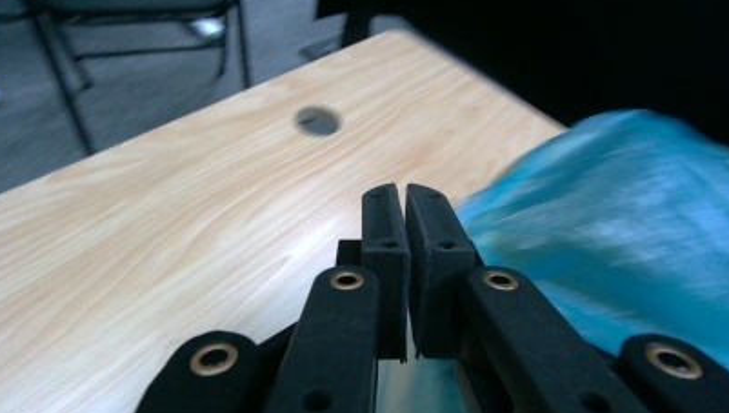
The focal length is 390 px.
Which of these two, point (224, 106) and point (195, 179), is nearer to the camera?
point (195, 179)

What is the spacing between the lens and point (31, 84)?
47.52 inches

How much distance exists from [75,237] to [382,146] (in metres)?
0.285

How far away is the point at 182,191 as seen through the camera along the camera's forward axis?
13.27 inches

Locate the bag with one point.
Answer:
[615, 233]

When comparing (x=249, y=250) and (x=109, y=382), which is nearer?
(x=109, y=382)

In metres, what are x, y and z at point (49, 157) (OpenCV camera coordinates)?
(-0.853, -0.133, 1.052)

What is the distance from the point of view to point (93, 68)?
1.305 meters

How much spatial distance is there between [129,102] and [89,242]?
114.4cm

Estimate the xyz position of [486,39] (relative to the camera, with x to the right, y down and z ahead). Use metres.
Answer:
(0.376, -0.517, 1.211)

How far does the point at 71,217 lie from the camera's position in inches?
11.92

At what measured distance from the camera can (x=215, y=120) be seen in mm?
398

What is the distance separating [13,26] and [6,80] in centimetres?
32.6

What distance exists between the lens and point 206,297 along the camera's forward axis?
11.21 inches

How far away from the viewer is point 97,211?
0.310m

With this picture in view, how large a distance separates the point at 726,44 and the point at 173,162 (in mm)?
1154

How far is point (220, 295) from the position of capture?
28.7 cm

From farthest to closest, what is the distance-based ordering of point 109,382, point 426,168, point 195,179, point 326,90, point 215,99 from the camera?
1. point 215,99
2. point 326,90
3. point 426,168
4. point 195,179
5. point 109,382
